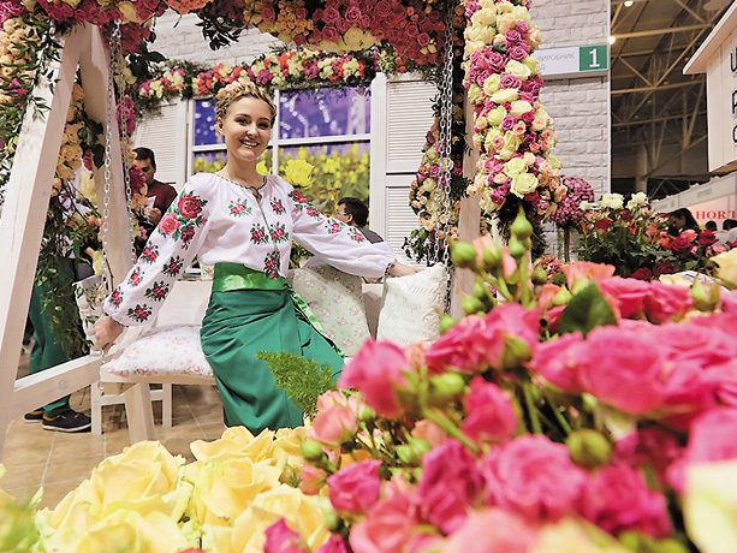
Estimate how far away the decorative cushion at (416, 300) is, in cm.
176.1
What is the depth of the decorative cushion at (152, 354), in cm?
176.5
